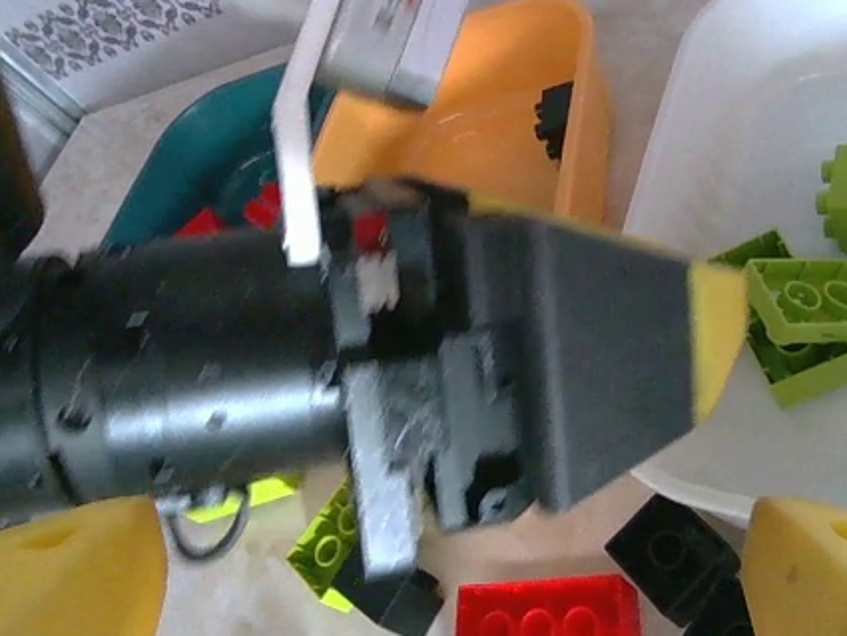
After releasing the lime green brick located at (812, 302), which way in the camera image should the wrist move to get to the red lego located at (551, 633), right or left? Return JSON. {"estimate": "left"}
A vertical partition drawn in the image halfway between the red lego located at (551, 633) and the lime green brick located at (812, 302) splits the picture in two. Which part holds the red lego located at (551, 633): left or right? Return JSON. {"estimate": "left"}
